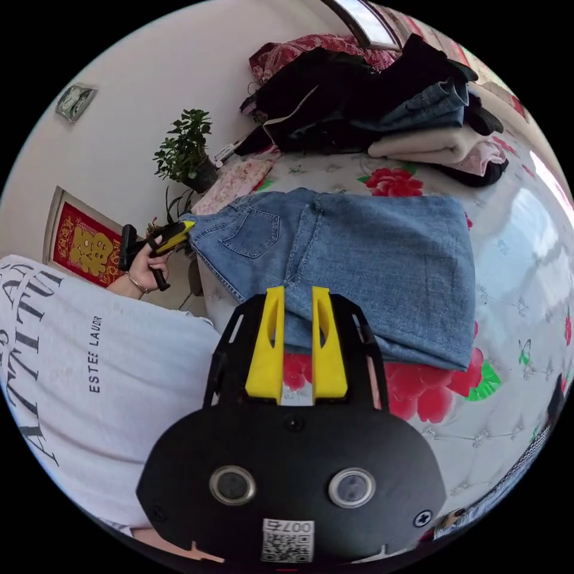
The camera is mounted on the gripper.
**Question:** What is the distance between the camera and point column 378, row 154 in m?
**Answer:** about 0.389 meters

